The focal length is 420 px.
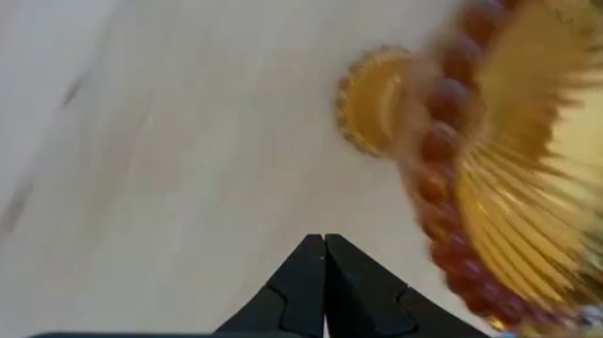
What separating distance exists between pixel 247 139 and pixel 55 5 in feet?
0.620

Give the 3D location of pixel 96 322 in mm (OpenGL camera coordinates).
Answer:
(-73, -55, -141)

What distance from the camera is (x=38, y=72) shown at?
249mm

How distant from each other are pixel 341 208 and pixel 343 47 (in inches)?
2.24

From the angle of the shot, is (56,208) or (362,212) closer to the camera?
(362,212)

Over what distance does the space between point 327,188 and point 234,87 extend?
0.049 metres

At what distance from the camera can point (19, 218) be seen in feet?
0.866

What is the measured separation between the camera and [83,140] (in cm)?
26.3

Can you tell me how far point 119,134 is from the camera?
130mm

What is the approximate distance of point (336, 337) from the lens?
0.282 feet

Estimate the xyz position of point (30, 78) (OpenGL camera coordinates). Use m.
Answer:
(-0.169, 0.056, -0.249)

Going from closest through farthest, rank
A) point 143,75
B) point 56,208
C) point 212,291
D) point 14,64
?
point 143,75 < point 212,291 < point 14,64 < point 56,208

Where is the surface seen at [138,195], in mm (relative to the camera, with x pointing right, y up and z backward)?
(-55, -9, -135)

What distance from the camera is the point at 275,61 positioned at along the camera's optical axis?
0.137m

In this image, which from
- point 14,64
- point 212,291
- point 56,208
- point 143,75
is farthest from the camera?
point 56,208

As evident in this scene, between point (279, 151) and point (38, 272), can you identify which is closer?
point (279, 151)

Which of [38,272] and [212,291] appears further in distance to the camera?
[38,272]

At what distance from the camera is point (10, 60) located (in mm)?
244

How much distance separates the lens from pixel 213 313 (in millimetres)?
151

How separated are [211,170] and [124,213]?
0.107ft

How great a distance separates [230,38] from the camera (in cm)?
13.2

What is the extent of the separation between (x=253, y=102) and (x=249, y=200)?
3.4 centimetres

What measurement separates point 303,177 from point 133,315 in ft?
0.258
